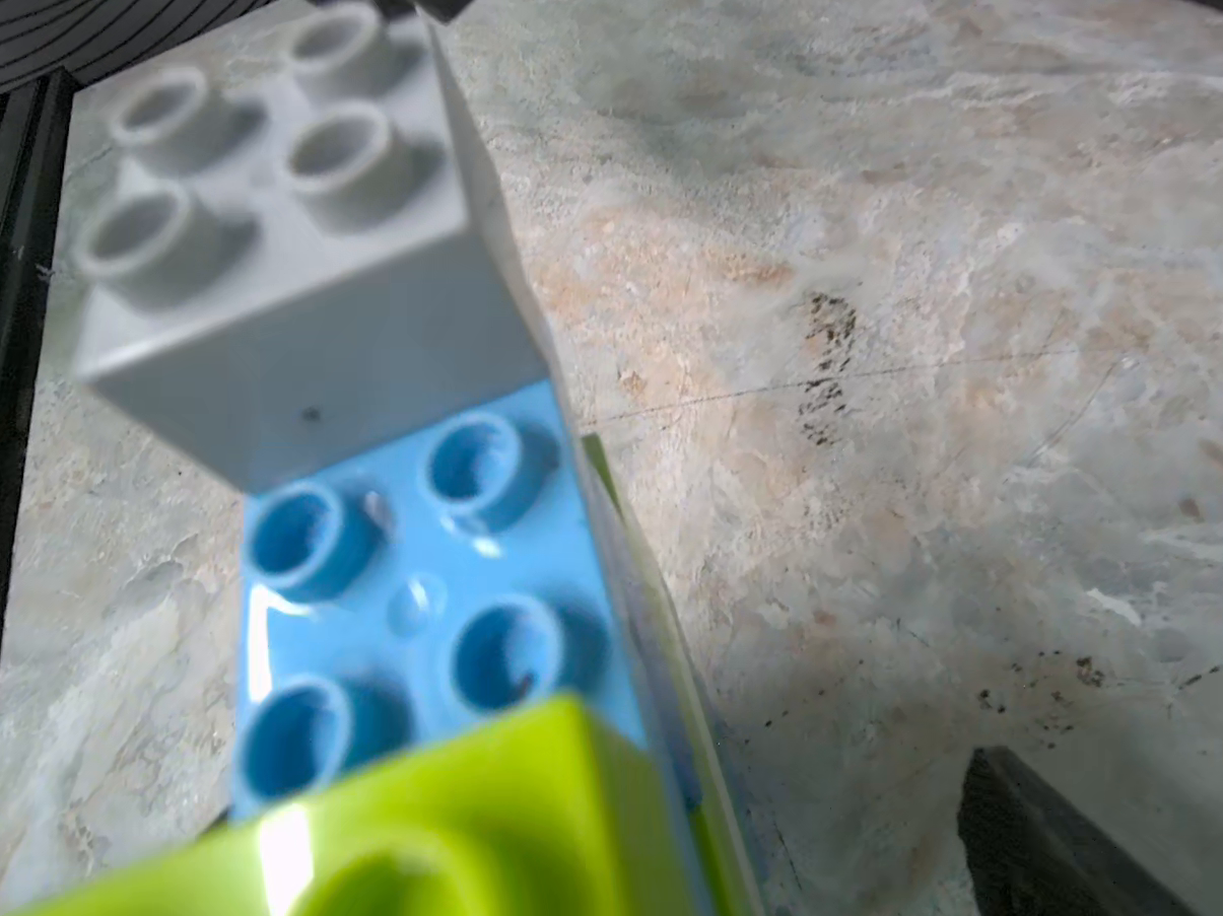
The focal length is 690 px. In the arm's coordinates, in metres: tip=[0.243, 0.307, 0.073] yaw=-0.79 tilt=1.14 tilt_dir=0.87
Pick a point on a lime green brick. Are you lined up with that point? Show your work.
Lime green brick: pixel (316, 890)
Where the gripper would land if lowered straight down: (639, 787)
Gap right in the picture ≈ -0.005 m
Gap up in the picture ≈ -0.016 m
Picture right, in the arm's axes = (cos(yaw), sin(yaw)) = (cos(-0.79), sin(-0.79)) = (0.704, -0.710)
Picture up, in the arm's axes = (-sin(yaw), cos(yaw)) = (0.710, 0.704)
Move = gap right × picture right + gap up × picture up = -0.005 × (0.704, -0.710) + (-0.016) × (0.710, 0.704) = (-0.015, -0.008) m
New position = tip + move = (0.243, 0.307) + (-0.015, -0.008) = (0.228, 0.299) m
Length of the move = √((-0.015)² + (-0.008)²) = 0.017 m
Lined up (within 0.02 m)? 0.017 < 0.02, so yes
